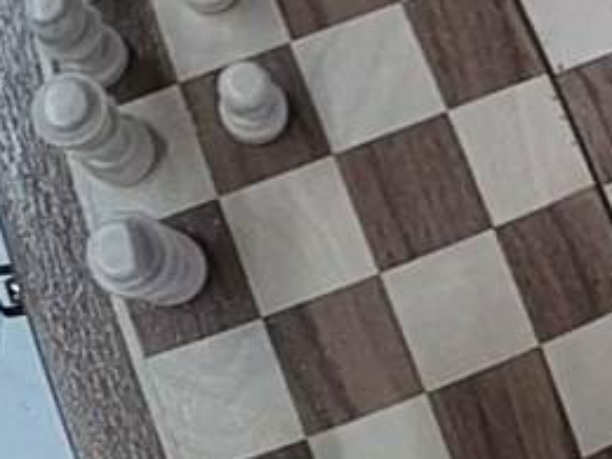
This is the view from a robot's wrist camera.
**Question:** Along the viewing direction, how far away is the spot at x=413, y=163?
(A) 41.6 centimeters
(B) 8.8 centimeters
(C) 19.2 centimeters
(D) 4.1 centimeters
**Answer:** (C)

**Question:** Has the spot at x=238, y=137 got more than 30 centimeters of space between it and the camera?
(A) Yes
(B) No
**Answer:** (B)

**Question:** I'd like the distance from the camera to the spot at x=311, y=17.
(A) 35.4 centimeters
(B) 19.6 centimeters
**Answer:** (B)

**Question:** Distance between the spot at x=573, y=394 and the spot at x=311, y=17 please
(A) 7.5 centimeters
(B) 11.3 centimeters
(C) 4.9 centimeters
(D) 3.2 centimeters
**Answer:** (B)

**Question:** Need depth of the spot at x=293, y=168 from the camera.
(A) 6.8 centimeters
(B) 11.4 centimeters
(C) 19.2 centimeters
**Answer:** (C)

